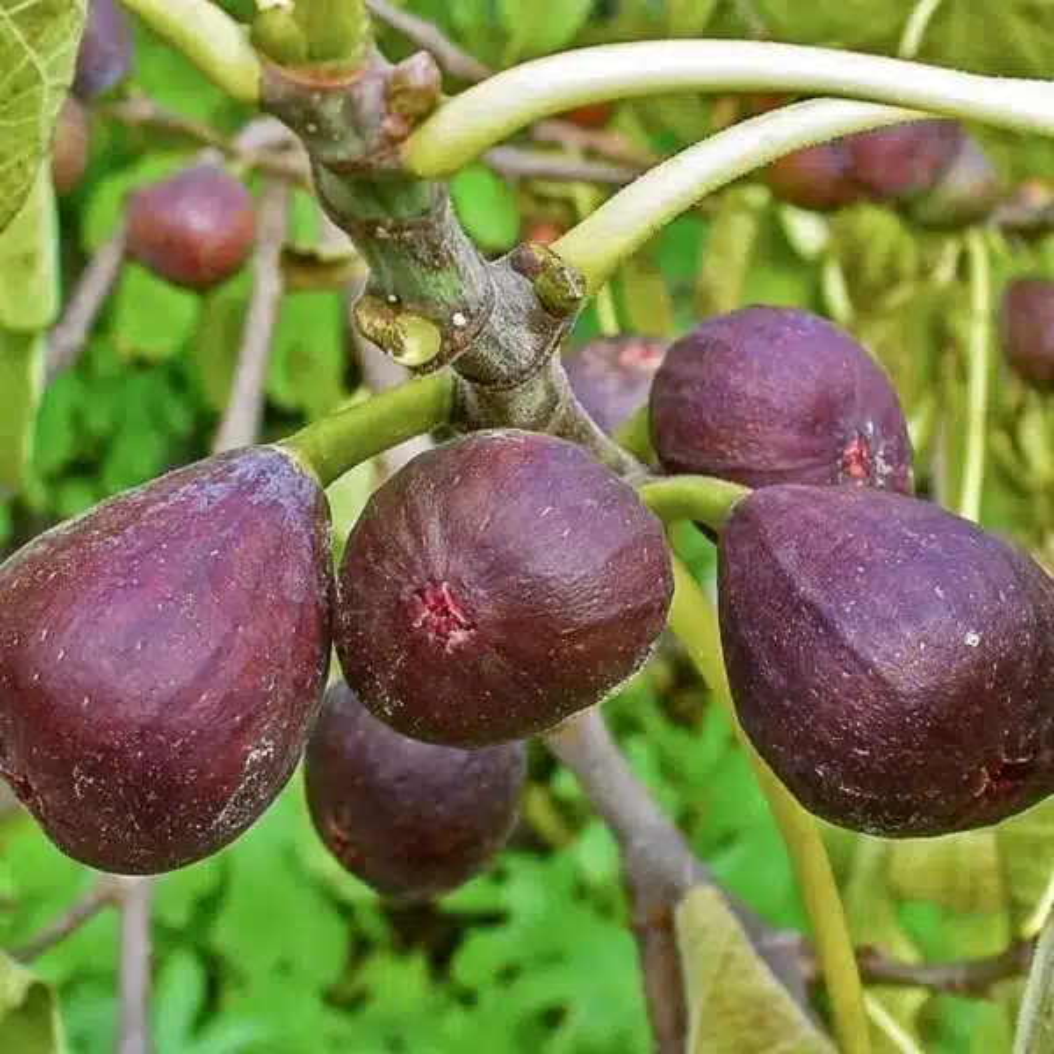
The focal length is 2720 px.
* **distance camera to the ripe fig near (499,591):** 36.2 cm.
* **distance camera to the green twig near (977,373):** 68.8 cm.
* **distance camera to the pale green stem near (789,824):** 41.7 cm.
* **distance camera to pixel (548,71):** 34.9 cm.
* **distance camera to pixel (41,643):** 35.8 cm.
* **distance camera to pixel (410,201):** 35.0 cm.
